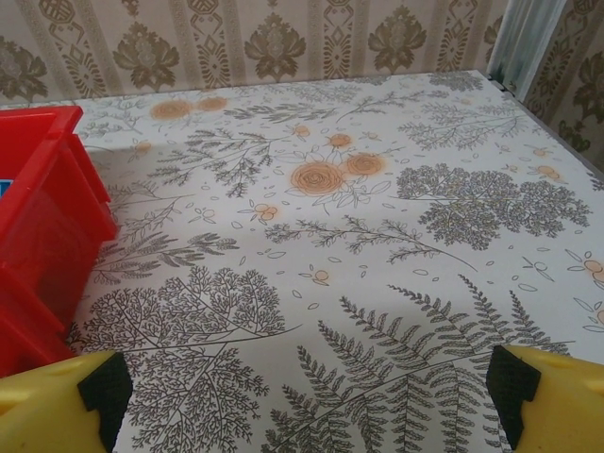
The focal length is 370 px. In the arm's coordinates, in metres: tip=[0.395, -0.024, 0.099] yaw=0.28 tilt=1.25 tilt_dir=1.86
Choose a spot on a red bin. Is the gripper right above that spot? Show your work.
Red bin: pixel (38, 218)
Going straight down, the gripper lands: below the picture
Error right in the picture ≈ -0.125 m
Error up in the picture ≈ 0.085 m
Picture right, in the arm's axes = (cos(yaw), sin(yaw)) = (cos(0.28), sin(0.28)) = (0.961, 0.276)
Picture up, in the arm's axes = (-sin(yaw), cos(yaw)) = (-0.276, 0.961)
Move = error right × picture right + error up × picture up = -0.125 × (0.961, 0.276) + 0.085 × (-0.276, 0.961) = (-0.144, 0.047) m
New position = tip + move = (0.395, -0.024) + (-0.144, 0.047) = (0.251, 0.023) m
Length of the move = √((-0.144)² + 0.047²) = 0.151 m
Lined up (within 0.02 m)? 0.151 ≥ 0.02, so no
